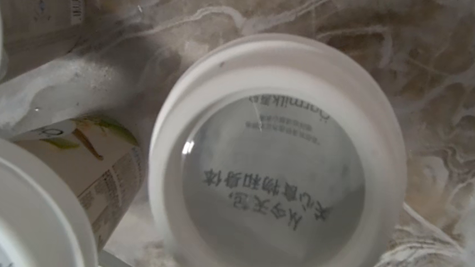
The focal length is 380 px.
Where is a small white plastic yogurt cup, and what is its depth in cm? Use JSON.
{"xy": [279, 176], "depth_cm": 10.4}
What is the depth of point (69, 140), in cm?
14.5
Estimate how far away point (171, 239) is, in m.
0.102
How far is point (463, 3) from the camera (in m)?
0.155
